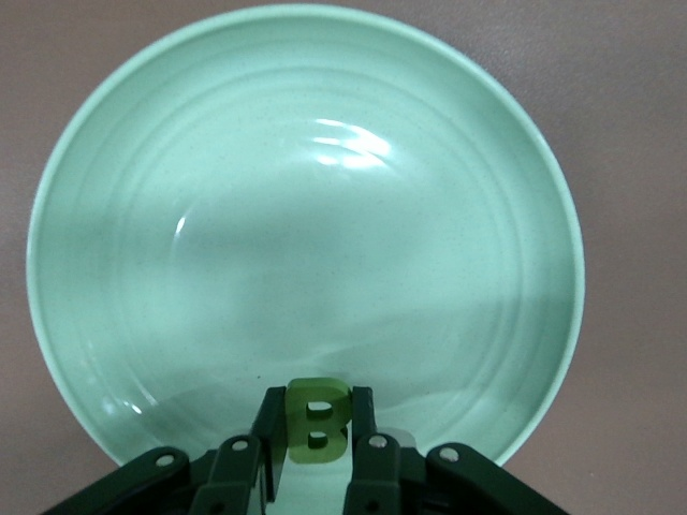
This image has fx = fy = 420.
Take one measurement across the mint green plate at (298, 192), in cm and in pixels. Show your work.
True size: about 18.8 cm
Edge pixels: (29, 233), (580, 233)
Size in the image = 580 - 29 = 551 px
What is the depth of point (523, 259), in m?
0.154
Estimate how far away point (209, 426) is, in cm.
18.0
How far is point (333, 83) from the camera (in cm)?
14.6
